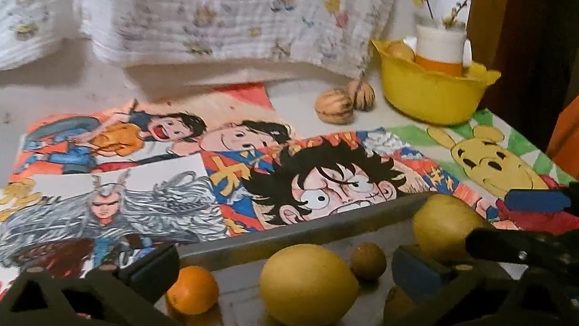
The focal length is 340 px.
Operator: In image coordinates, is the yellow bowl at pixel 436,98 located right or left of the orange fruit at pixel 193,294?
Robot: Right
Operator: If the gripper fingers can only open to 120 mm, is the round yellow-green fruit at pixel 308,288 narrow enough to fit between them?
Robot: Yes
Operator: The yellow bowl at pixel 436,98 is fixed. To meet it, should the round yellow-green fruit at pixel 308,288 go farther from the camera or closer to the camera? Reply with one of those two words.
Robot: Farther
Operator: How does the yellow bowl at pixel 436,98 compare with the orange fruit at pixel 193,294 in distance from the camera? Answer farther or closer.
Robot: Farther
Operator: Horizontally in the photo, is the path from the yellow bowl at pixel 436,98 to the round yellow-green fruit at pixel 308,288 to the right or to the left?
Robot: Left
